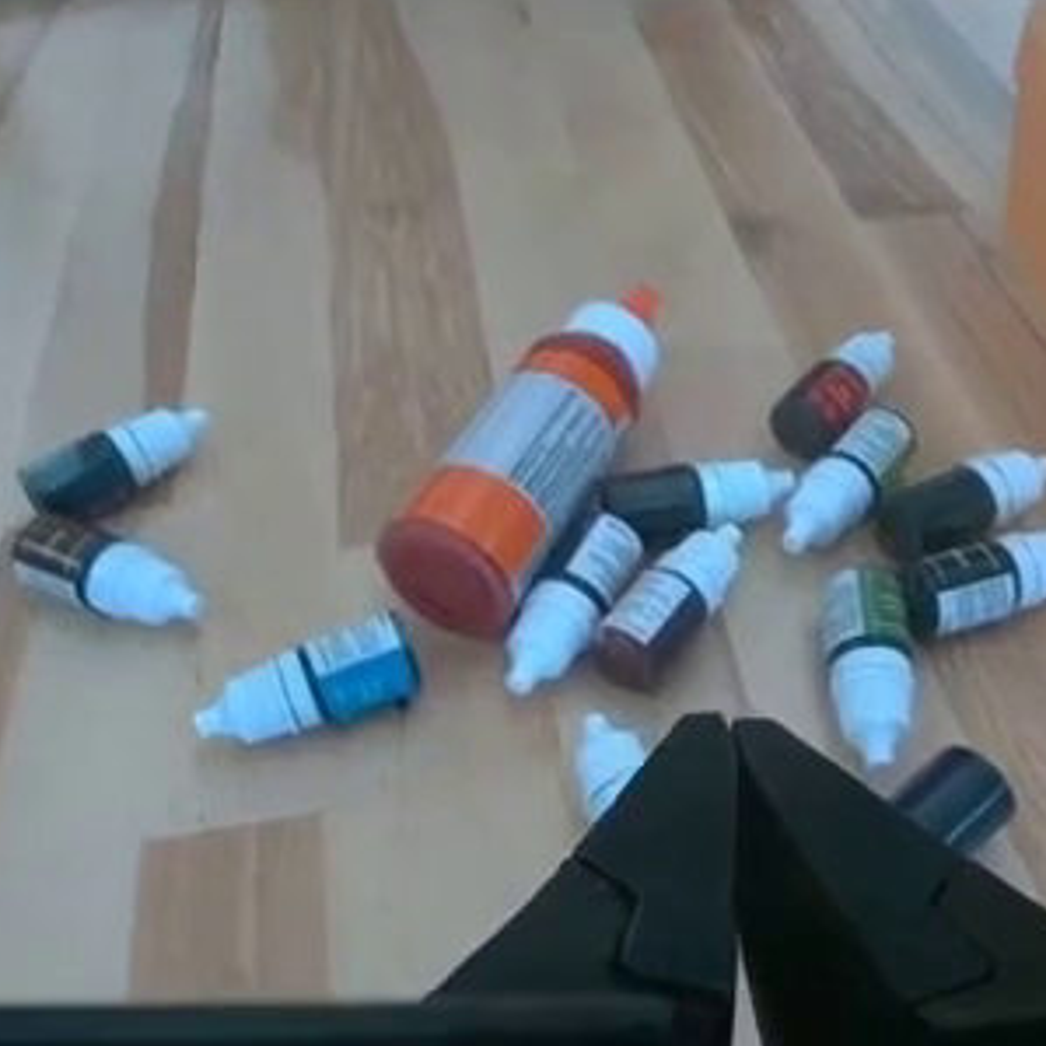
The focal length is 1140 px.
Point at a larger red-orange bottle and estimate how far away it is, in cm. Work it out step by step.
Position in the image: (463, 543)
Endpoints: (476, 415), (589, 486)
Size in the image = √((589 - 476)² + (486 - 415)²) = 133 px
Actual size ≈ 3.1 cm
Depth = focal length · actual size / size in the image = 1140 · 3.1 / 133 = 26.6 cm
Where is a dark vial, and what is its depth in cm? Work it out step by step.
Position in the image: (953, 799)
Endpoints: (924, 765), (993, 834)
Size in the image = √((993 - 924)² + (834 - 765)²) = 98 px
Actual size ≈ 1.8 cm
Depth = focal length · actual size / size in the image = 1140 · 1.8 / 98 = 20.9 cm
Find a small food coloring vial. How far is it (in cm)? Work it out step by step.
Position in the image: (348, 676)
Endpoints: (197, 731), (410, 654)
Size in the image = √((410 - 197)² + (731 - 654)²) = 226 px
Actual size ≈ 4.8 cm
Depth = focal length · actual size / size in the image = 1140 · 4.8 / 226 = 24.2 cm
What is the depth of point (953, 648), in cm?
26.6
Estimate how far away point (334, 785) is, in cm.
24.5
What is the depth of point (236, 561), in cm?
28.8
